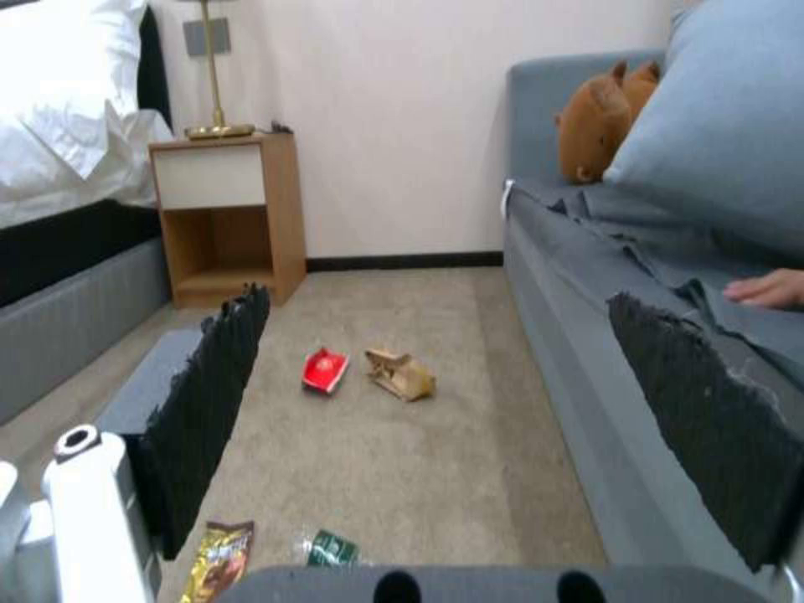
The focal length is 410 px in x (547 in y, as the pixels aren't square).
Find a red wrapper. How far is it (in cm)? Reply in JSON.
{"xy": [324, 370], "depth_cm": 98.8}
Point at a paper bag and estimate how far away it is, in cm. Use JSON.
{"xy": [399, 375], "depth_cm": 94.1}
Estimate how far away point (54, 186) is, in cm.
103.0
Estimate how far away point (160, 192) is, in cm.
136.0
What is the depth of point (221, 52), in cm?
158.7
